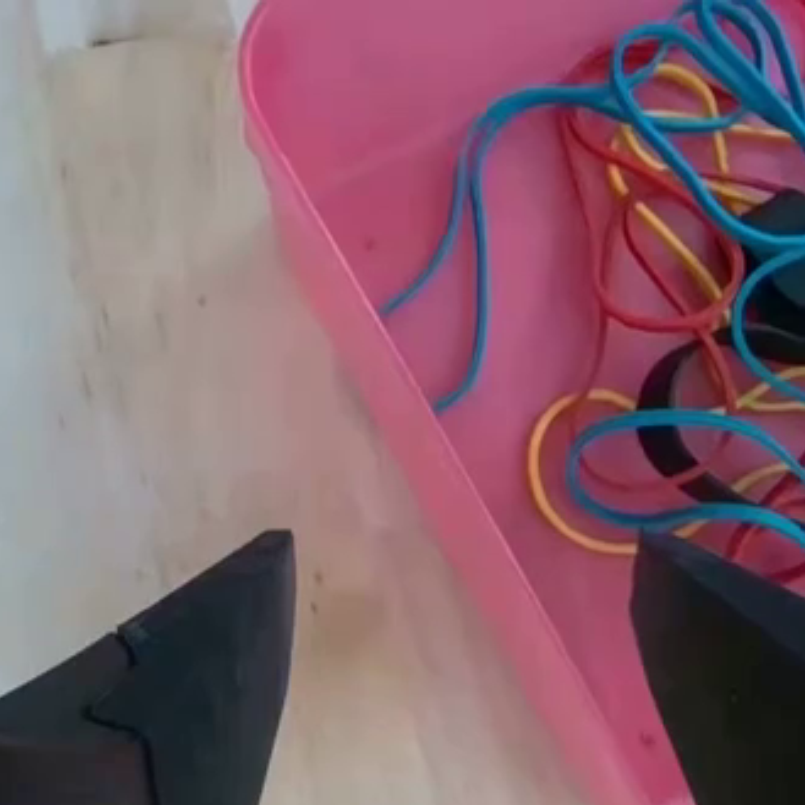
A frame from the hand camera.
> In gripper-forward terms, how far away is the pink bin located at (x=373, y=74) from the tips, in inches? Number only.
4.6
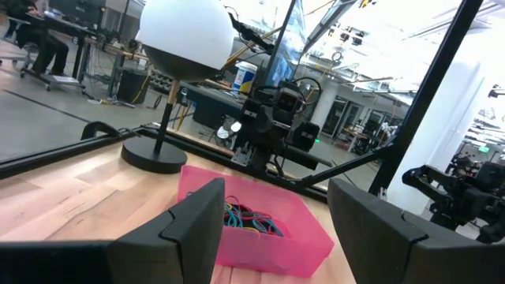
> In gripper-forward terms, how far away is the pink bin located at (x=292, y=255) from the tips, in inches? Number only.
8.4
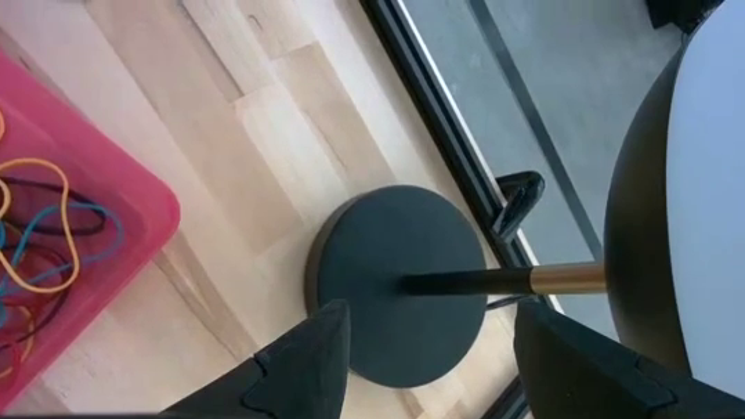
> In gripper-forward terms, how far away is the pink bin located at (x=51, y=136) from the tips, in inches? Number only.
6.3
